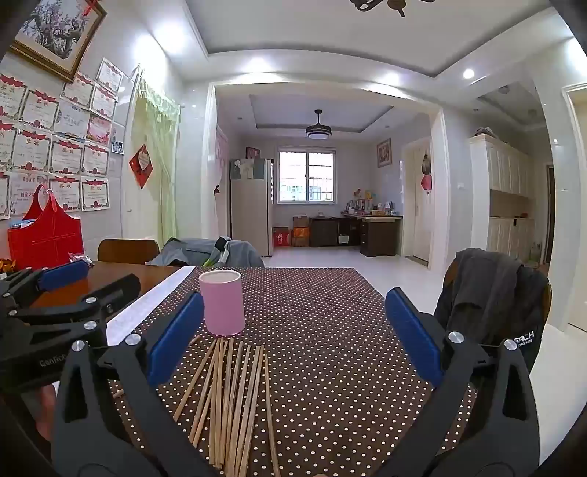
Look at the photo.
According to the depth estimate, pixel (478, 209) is 2.40m from the camera.
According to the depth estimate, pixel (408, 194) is 3.44m from the camera.
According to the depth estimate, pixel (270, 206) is 3.81m from the camera.
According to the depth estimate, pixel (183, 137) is 2.18m from the camera.
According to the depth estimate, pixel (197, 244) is 0.98m from the camera.
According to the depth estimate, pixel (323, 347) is 0.36m from the camera.
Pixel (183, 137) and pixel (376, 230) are 3.23m apart.
